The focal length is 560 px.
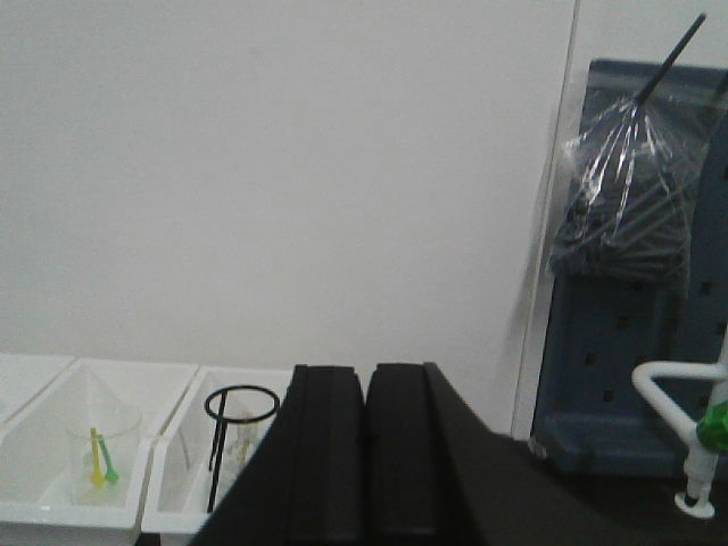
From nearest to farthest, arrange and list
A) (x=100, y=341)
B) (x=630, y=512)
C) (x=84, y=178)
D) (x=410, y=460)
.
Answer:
(x=410, y=460), (x=630, y=512), (x=84, y=178), (x=100, y=341)

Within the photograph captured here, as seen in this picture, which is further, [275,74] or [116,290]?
[116,290]

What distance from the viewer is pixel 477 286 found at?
0.787m

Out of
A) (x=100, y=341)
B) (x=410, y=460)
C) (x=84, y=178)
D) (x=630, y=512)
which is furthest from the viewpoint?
(x=100, y=341)

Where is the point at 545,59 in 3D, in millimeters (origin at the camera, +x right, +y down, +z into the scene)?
(233, -251, 721)

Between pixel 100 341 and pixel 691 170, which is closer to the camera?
pixel 691 170

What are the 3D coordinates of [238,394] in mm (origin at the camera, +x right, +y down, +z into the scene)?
(-146, 163, 665)

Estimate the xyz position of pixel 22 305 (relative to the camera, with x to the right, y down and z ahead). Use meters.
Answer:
(-0.467, 0.067, 0.780)

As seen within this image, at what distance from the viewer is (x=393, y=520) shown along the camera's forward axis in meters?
0.073

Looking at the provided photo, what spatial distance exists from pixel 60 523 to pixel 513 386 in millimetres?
585

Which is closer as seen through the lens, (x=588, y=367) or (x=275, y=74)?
(x=275, y=74)

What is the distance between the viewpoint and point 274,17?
0.703m

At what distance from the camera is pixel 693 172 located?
2.251 feet

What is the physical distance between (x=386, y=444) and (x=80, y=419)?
2.413 ft

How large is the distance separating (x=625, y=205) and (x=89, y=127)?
26.57 inches

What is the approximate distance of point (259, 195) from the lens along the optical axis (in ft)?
2.462

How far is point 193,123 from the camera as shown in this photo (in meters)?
0.728

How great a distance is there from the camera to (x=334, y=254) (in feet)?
2.531

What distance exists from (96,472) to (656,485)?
2.254ft

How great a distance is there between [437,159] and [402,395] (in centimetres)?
66.6

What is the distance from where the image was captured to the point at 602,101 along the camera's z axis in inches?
27.86

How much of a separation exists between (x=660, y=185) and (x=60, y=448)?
2.552ft

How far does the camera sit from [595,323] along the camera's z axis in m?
0.771
